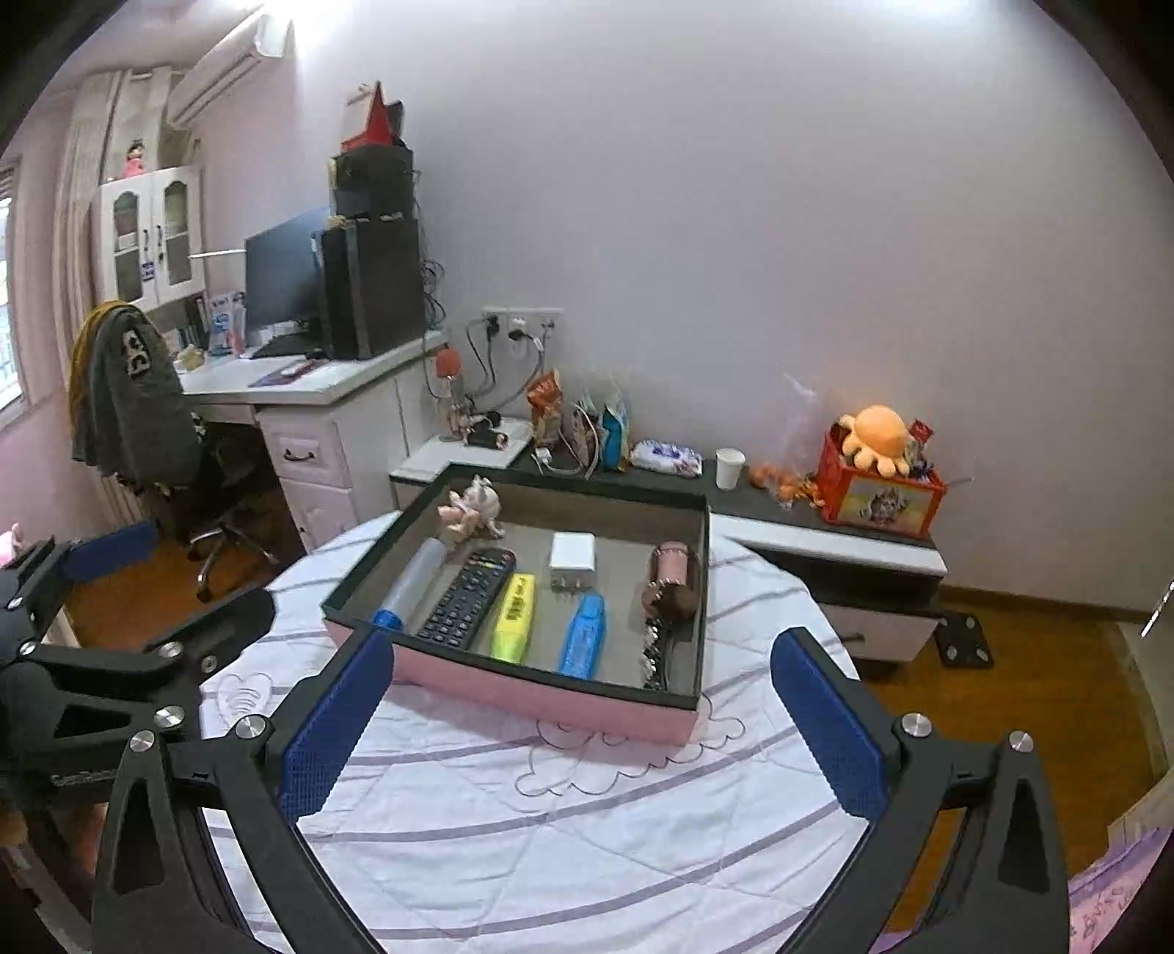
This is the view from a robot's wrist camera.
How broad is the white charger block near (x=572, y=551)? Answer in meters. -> 0.04 meters
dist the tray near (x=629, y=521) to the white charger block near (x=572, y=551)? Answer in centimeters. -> 8 centimeters
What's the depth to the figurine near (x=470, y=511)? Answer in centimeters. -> 43 centimeters
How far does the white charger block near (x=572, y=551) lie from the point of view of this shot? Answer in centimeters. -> 41 centimeters
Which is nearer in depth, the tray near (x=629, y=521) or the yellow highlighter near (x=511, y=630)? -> the yellow highlighter
